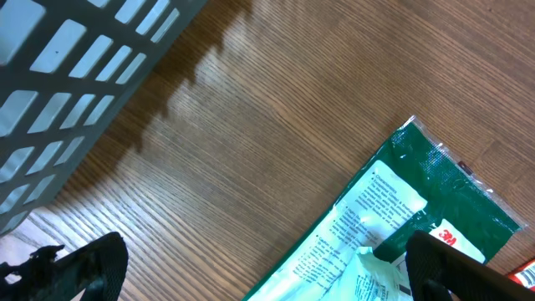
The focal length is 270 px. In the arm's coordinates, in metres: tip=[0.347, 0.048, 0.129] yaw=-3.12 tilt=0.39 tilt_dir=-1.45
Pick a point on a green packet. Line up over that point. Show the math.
Green packet: pixel (415, 191)
Spot straight below the gripper: (274, 179)
Offset right in the picture ≈ 0.116 m
Offset up in the picture ≈ -0.007 m
Picture right, in the arm's axes = (cos(yaw), sin(yaw)) = (cos(-3.12), sin(-3.12)) = (-1.000, -0.022)
Picture up, in the arm's axes = (-sin(yaw), cos(yaw)) = (0.022, -1.000)
Move = offset right × picture right + offset up × picture up = 0.116 × (-1.000, -0.022) + (-0.007) × (0.022, -1.000) = (-0.116, 0.004) m
Target = tip + move = (0.347, 0.048) + (-0.116, 0.004) = (0.231, 0.052) m
Distance to move = √((-0.116)² + 0.004²) = 0.116 m
Lined up before the move (within 0.02 m)? 0.116 ≥ 0.02, so no
